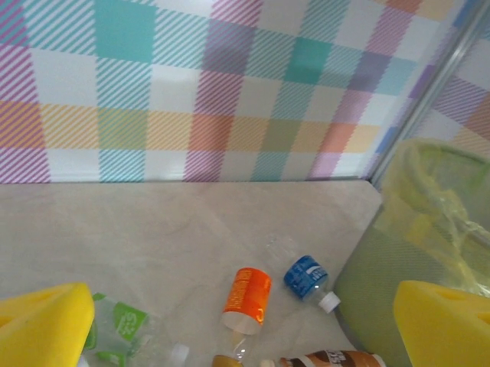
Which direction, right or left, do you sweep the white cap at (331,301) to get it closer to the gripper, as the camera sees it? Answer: left
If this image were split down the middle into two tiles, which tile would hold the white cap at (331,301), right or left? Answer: right
